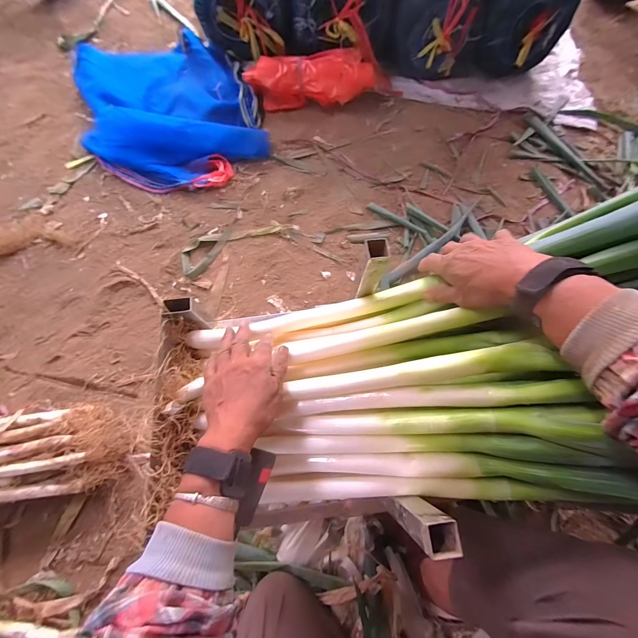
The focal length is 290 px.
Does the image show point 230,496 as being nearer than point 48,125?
Yes

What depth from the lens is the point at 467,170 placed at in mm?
863

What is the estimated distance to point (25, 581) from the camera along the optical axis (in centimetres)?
51.2

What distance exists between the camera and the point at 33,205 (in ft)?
2.485

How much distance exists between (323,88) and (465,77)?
0.509 meters

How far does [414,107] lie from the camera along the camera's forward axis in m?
0.931

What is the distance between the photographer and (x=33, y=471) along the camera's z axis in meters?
0.511

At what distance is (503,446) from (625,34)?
67.04 inches

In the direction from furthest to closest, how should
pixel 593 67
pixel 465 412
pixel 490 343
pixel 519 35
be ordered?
1. pixel 593 67
2. pixel 519 35
3. pixel 490 343
4. pixel 465 412

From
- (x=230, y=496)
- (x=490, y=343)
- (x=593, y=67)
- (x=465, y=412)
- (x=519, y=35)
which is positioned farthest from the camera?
(x=593, y=67)

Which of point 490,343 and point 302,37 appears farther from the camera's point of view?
point 302,37

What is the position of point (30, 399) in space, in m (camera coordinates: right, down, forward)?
(-0.606, 0.169, 0.606)

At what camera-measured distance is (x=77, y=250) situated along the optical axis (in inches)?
28.69

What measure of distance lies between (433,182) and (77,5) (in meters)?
1.441

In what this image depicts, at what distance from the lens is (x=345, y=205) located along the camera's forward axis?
821 millimetres

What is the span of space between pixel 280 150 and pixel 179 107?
321 mm

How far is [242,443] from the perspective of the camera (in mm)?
263

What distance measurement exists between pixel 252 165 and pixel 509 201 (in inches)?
29.54

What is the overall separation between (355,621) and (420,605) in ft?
0.356

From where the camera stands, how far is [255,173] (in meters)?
0.839

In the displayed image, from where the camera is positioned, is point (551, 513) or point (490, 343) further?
point (551, 513)

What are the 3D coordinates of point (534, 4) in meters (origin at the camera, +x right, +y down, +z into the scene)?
(0.616, -0.899, 0.824)

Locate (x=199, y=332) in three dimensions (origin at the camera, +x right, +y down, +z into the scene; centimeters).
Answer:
(-16.3, 1.9, 39.4)
